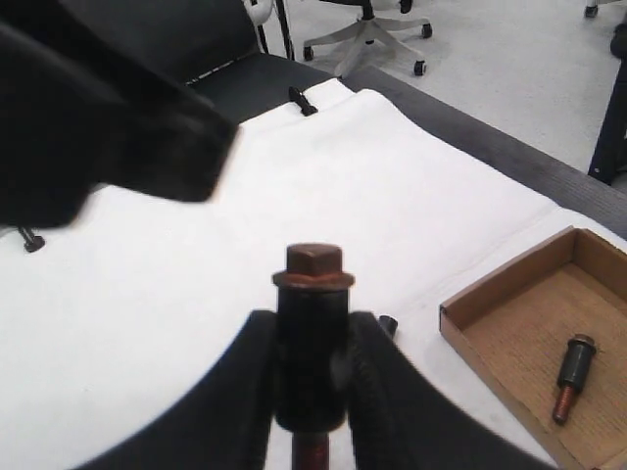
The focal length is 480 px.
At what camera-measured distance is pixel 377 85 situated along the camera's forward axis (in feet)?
2.428

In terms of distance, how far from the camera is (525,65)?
6.731 feet

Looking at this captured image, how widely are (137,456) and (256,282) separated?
0.434 metres

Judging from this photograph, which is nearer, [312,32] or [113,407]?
[113,407]

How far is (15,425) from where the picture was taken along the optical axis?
0.419 m

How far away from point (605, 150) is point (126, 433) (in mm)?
1448

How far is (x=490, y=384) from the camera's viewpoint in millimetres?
368

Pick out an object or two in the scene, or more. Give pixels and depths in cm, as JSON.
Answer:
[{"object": "sleeve", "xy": [312, 386], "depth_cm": 10.7}, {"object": "bolt", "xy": [314, 265], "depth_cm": 10.9}, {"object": "pale floor", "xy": [489, 69], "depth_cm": 207.9}]

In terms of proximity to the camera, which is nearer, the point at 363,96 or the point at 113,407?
the point at 113,407

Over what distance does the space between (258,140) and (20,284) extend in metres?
0.339

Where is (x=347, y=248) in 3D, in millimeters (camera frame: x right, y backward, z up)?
(35, -505, -37)

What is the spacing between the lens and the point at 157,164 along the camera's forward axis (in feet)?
0.377

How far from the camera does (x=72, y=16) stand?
0.115 m

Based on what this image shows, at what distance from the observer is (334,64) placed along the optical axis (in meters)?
2.344

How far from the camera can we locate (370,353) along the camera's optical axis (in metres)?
0.093

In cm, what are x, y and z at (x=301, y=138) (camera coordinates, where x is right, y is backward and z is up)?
(-1.8, -66.3, 10.3)

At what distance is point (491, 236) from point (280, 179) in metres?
0.260

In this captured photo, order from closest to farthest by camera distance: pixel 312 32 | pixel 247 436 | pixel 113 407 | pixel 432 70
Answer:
pixel 247 436, pixel 113 407, pixel 432 70, pixel 312 32
